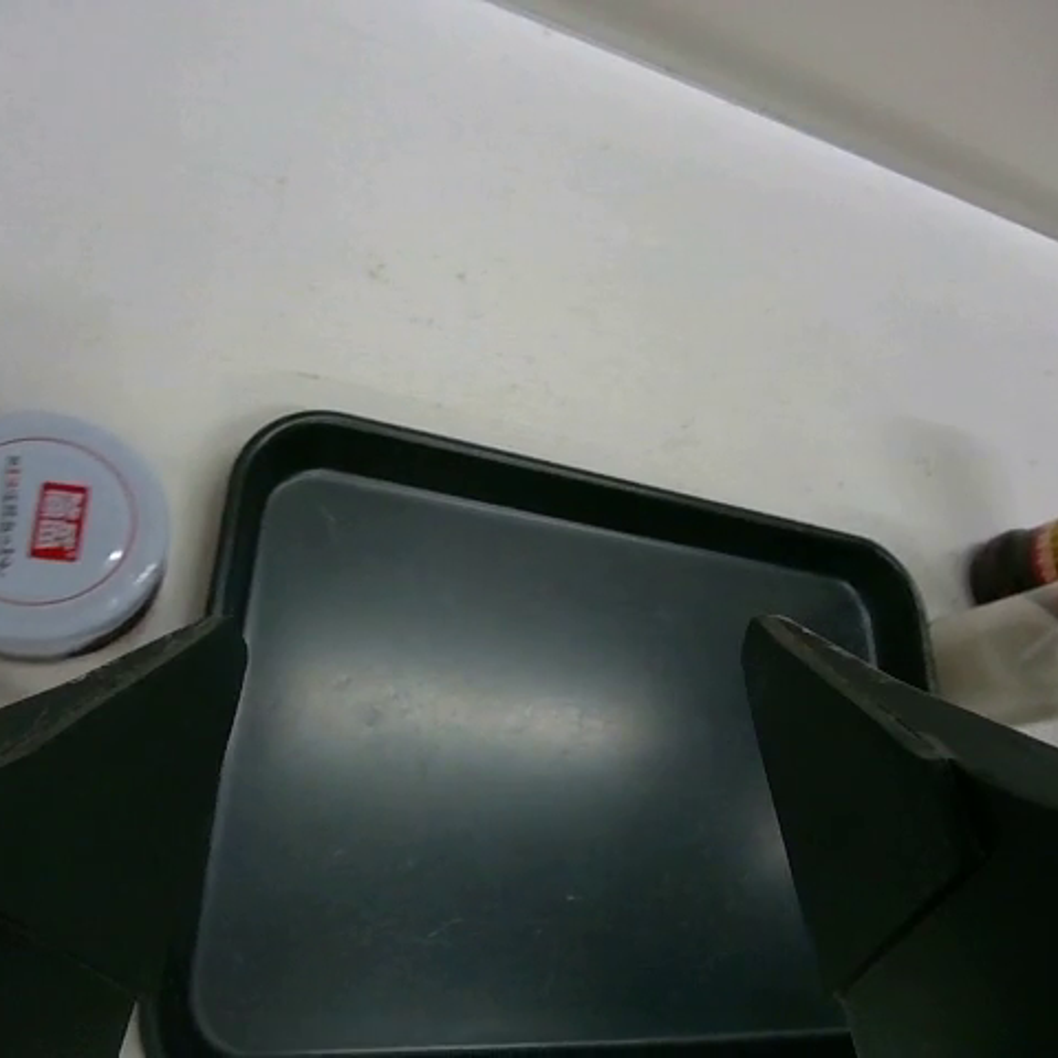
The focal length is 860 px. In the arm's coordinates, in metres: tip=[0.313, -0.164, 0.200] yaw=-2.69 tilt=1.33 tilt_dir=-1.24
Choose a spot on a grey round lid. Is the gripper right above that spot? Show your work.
Grey round lid: pixel (31, 516)
Spot straight below the gripper: (278, 784)
Error right in the image: about -0.085 m
Error up in the image: about 0.045 m
Image right, in the arm's axes = (cos(yaw), sin(yaw)) = (cos(-2.69), sin(-2.69)) = (-0.900, -0.436)
Image up, in the arm's axes = (-sin(yaw), cos(yaw)) = (0.436, -0.900)
Move = error right * image right + error up * image up = -0.085 * (-0.900, -0.436) + 0.045 * (0.436, -0.900) = (0.096, -0.003) m
Target = tip + move = (0.313, -0.164) + (0.096, -0.003) = (0.409, -0.167) m
Length of the move = sqrt(0.096^2 + (-0.003)^2) = 0.096 m
Lined up (within 0.02 m)? 0.096 >= 0.02, so no
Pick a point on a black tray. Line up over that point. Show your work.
Black tray: pixel (497, 827)
Spot straight below the gripper: (278, 784)
Error right in the image: about 0.084 m
Error up in the image: about -0.012 m
Image right, in the arm's axes = (cos(yaw), sin(yaw)) = (cos(-2.69), sin(-2.69)) = (-0.900, -0.436)
Image up, in the arm's axes = (-sin(yaw), cos(yaw)) = (0.436, -0.900)
Move = error right * image right + error up * image up = 0.084 * (-0.900, -0.436) + (-0.012) * (0.436, -0.900) = (-0.081, -0.026) m
Target = tip + move = (0.313, -0.164) + (-0.081, -0.026) = (0.232, -0.190) m
Length of the move = sqrt((-0.081)^2 + (-0.026)^2) = 0.085 m
Already lined up (within 0.02 m)? 0.085 >= 0.02, so no
